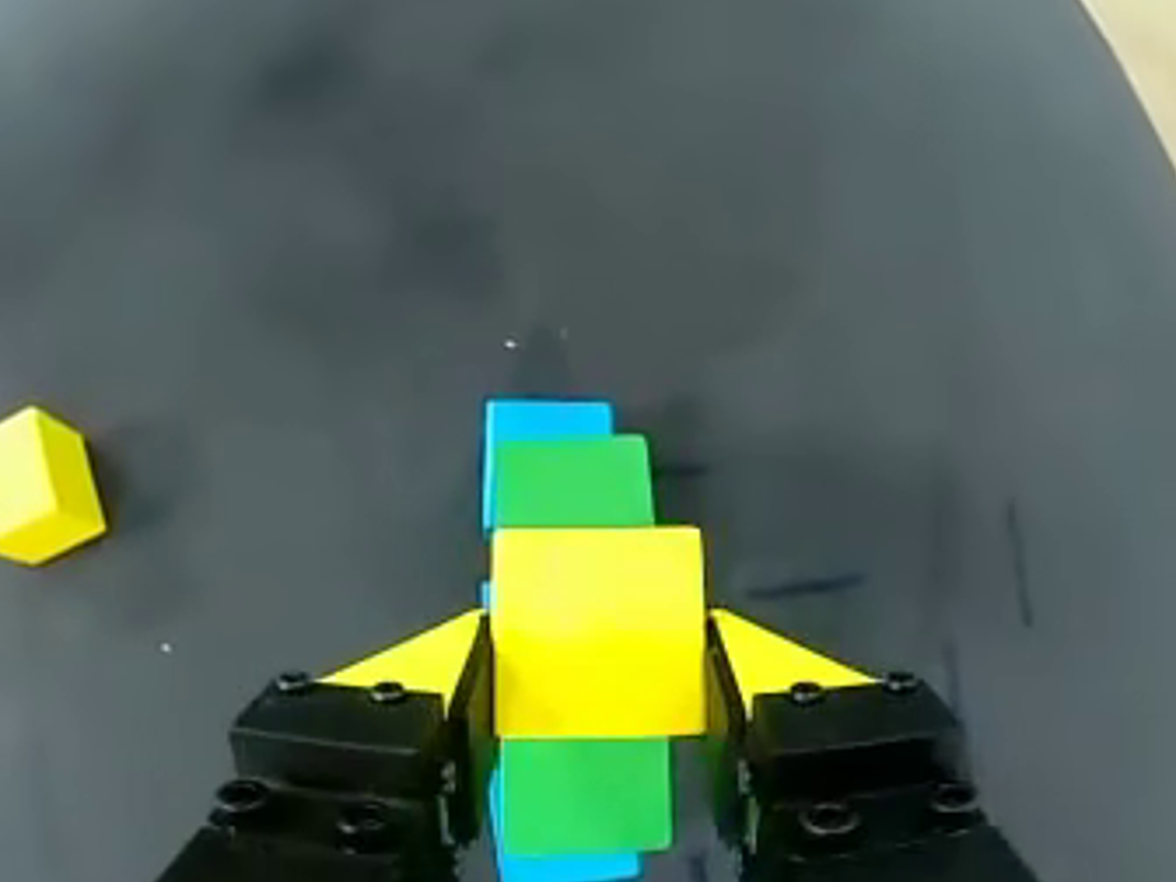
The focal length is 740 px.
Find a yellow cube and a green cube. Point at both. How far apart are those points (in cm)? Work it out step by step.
Yellow cube: pixel (29, 491), depth ≈ 14.0 cm
Green cube: pixel (575, 481), depth ≈ 13.5 cm
Offset in the image plane ≈ 14.2 cm
Depth offset = 14.0 - 13.5 = 0.5 cm
Total distance = √(offset in the image plane² + depth offset²) = √(14.2² + 0.5²) = 14.2 cm
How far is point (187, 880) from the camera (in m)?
0.048
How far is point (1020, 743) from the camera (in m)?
0.179
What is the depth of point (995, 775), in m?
0.175
